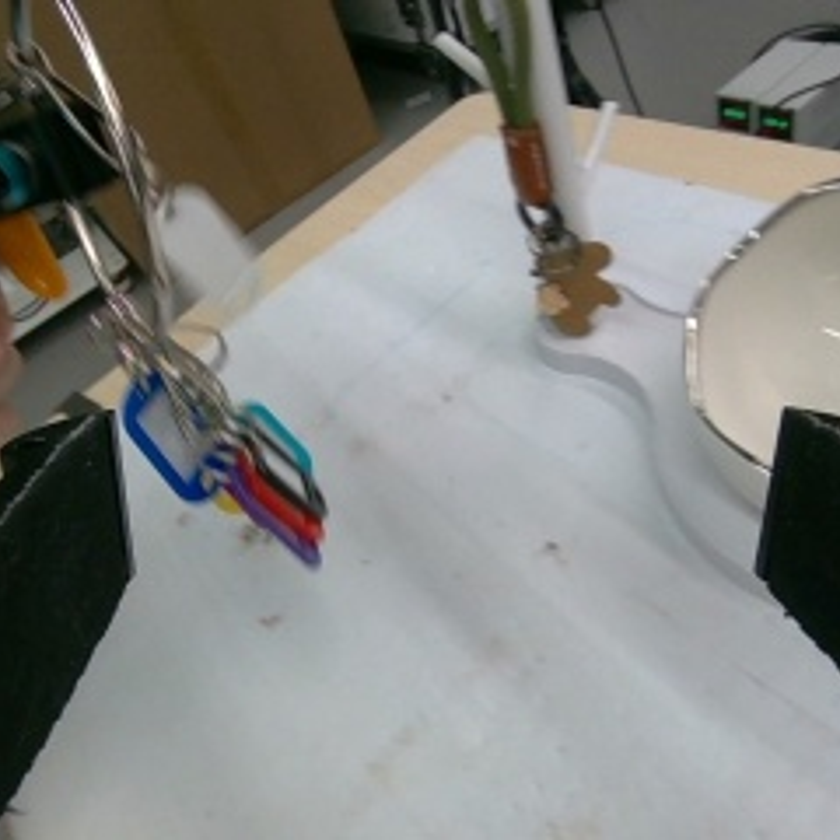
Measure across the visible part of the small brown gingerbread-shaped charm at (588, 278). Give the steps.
Real size ≈ 4.3 cm
Endpoints: (549, 318), (611, 256)
Size in the image = √((611 - 549)² + (318 - 256)²) = 88 px
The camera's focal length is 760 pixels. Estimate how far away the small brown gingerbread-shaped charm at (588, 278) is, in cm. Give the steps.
Distance from the camera = focal length × real size / size in the image = 760 × 4.3 / 88 = 37.1 cm
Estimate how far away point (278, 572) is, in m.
0.382
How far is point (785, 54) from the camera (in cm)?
139.2
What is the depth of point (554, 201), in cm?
33.6
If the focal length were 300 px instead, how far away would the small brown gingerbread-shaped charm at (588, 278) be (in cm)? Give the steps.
Distance from the camera = focal length × real size / size in the image = 300 × 4.3 / 88 = 14.7 cm
